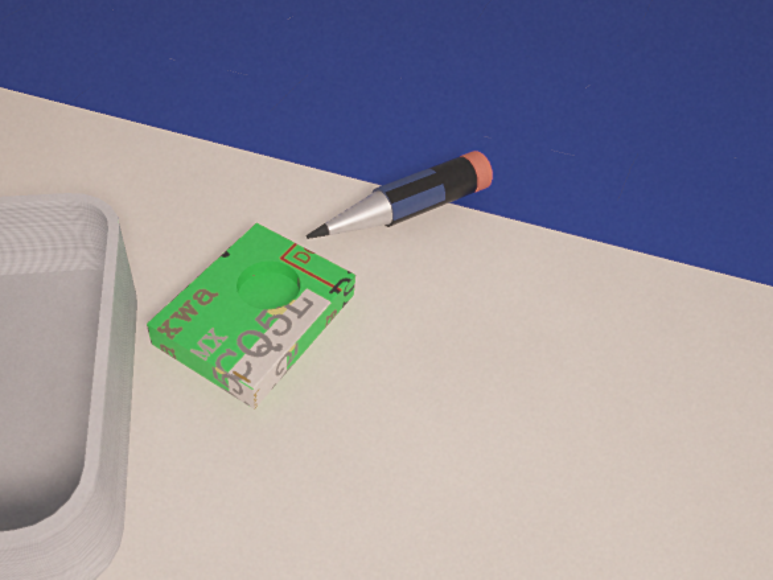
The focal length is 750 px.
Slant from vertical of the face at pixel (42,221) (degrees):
0
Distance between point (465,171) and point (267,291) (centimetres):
10.4
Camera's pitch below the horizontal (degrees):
50
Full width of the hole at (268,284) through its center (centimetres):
2.4
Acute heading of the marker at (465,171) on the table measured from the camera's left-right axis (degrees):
33
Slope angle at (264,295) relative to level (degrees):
0
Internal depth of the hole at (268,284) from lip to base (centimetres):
0.7
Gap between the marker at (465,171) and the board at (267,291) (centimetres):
0.8
